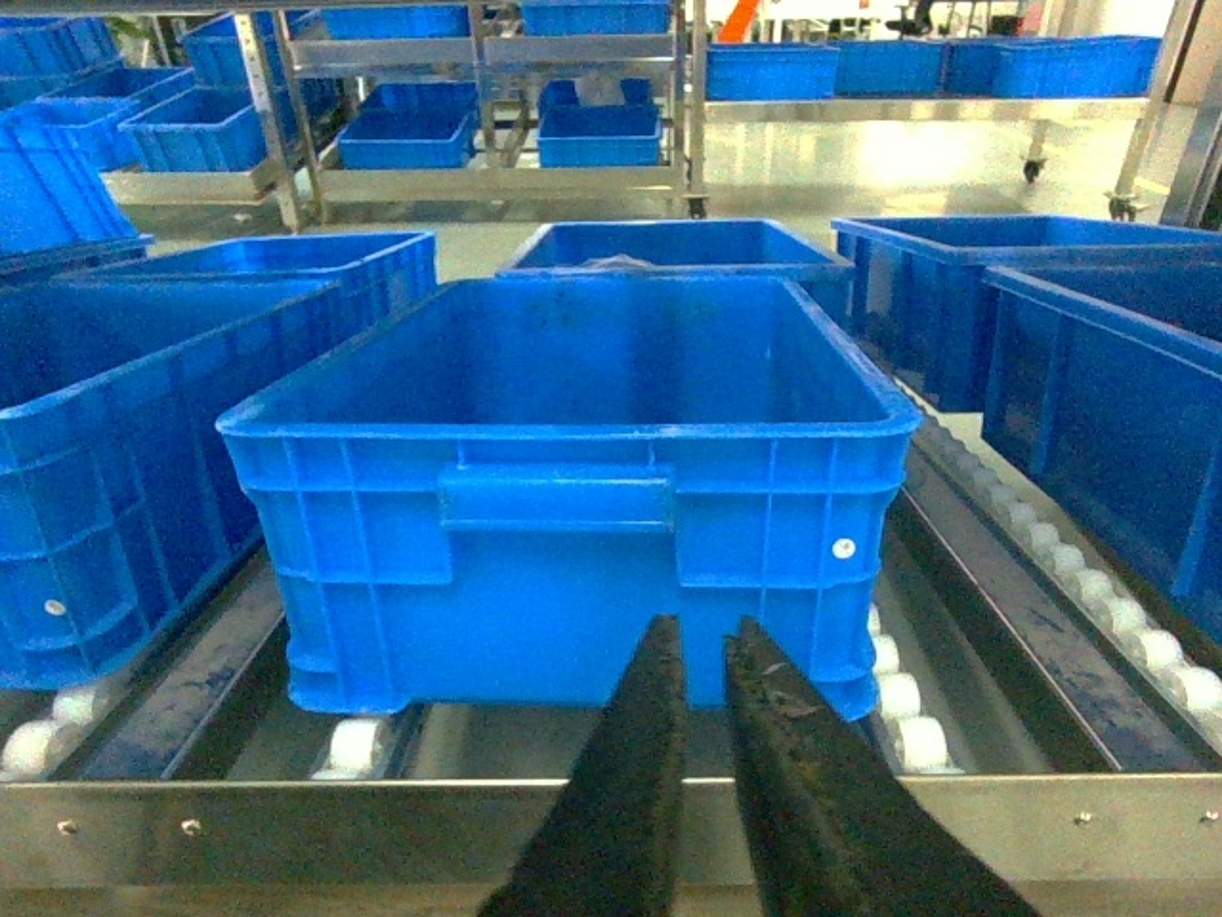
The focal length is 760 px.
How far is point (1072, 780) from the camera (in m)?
0.336
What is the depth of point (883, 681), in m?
0.422
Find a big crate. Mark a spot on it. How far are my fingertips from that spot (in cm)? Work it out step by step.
Where the fingertips would meet: pixel (692, 647), depth ≈ 10.1 cm
Big crate: pixel (527, 467), depth ≈ 33.6 cm
Forward = object depth − fingertip depth = 33.6 − 10.1 = 23.5 cm
Right of the fingertips ≈ -5.2 cm
Down from the fingertips ≈ -2.6 cm
Distance = √(forward² + right² + down²) = √(23.5² + (-5.2)² + (-2.6)²) = 24.2 cm
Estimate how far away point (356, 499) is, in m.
0.349
